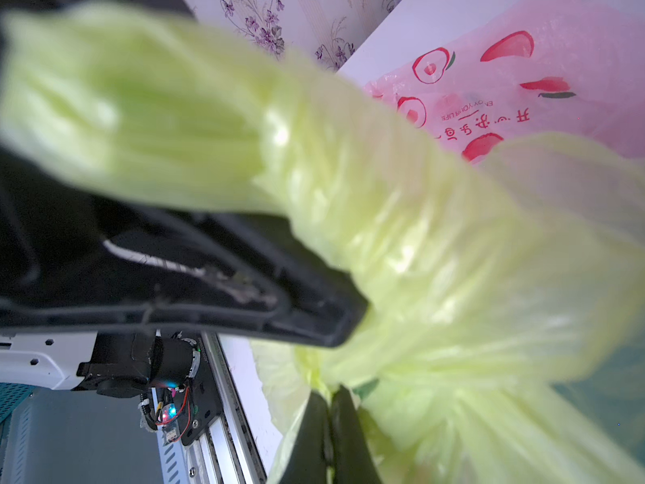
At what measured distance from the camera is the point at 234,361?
1.301 ft

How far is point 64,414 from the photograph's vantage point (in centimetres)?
52.9

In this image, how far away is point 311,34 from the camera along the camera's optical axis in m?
0.56

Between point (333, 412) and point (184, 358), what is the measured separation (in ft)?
1.32

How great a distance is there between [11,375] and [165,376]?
150mm

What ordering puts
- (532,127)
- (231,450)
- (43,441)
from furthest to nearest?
(43,441), (231,450), (532,127)

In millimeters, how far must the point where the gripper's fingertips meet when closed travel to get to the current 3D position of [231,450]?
339

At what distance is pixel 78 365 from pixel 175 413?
0.16 m

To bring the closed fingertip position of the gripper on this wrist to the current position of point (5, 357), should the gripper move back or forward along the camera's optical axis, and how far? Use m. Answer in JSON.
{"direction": "forward", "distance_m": 0.157}

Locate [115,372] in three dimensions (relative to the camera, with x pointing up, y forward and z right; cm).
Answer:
(-13.7, 31.1, -23.5)

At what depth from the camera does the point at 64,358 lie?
0.914 feet

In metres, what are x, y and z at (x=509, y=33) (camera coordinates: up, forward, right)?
(0.258, 0.354, 0.249)

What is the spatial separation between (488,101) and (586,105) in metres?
0.10

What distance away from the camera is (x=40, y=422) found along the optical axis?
21.80 inches

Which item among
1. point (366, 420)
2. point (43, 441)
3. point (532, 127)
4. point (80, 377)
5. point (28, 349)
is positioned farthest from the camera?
point (43, 441)

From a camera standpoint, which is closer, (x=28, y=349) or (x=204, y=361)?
(x=28, y=349)

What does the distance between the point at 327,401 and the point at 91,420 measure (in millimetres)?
630

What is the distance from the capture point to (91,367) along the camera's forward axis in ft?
0.97

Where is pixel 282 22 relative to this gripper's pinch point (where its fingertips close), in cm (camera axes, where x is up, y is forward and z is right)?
(44.7, 43.0, -8.0)

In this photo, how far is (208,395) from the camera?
385mm

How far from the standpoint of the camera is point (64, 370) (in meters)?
0.28

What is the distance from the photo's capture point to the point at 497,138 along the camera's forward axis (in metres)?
0.33

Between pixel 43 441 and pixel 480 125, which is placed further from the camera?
pixel 43 441

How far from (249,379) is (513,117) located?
0.47 m

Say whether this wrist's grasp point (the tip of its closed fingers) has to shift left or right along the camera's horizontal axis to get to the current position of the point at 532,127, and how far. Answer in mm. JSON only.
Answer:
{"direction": "right", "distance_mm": 251}

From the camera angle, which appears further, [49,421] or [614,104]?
[49,421]

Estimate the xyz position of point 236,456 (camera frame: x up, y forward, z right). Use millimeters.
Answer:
(-251, 343, -107)
